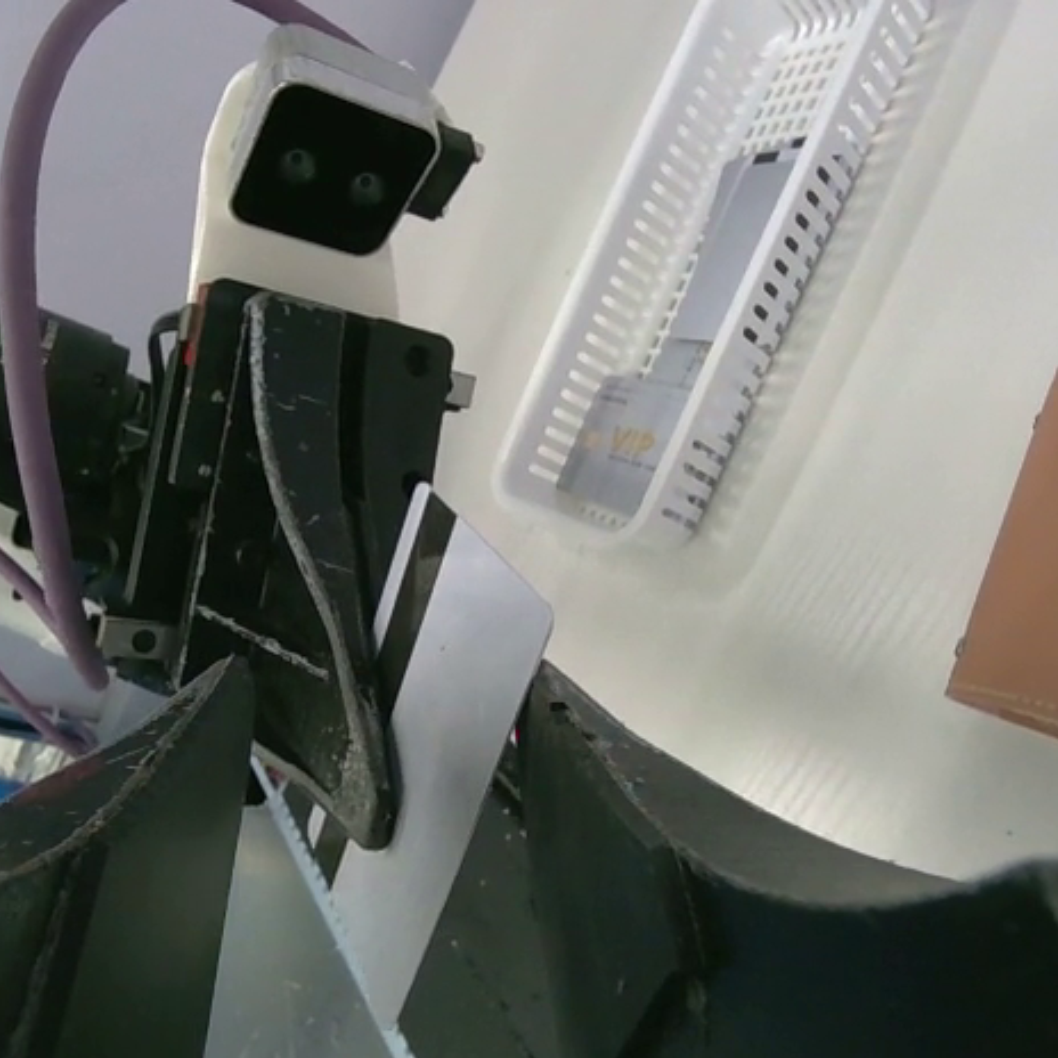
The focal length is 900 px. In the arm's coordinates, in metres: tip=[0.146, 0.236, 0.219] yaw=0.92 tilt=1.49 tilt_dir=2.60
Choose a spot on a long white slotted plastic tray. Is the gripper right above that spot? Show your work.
Long white slotted plastic tray: pixel (767, 74)
Spot straight below the gripper: (428, 690)
Error right in the image ≈ 0.036 m
Error up in the image ≈ 0.350 m
Image right, in the arm's axes = (cos(yaw), sin(yaw)) = (cos(0.92), sin(0.92)) = (0.606, 0.796)
Image up, in the arm's axes = (-sin(yaw), cos(yaw)) = (-0.796, 0.606)
Move = error right × image right + error up × image up = 0.036 × (0.606, 0.796) + 0.350 × (-0.796, 0.606) = (-0.257, 0.241) m
Target = tip + move = (0.146, 0.236) + (-0.257, 0.241) = (-0.111, 0.477) m
Length of the move = √((-0.257)² + 0.241²) = 0.352 m
Lined up (within 0.02 m)? 0.352 ≥ 0.02, so no
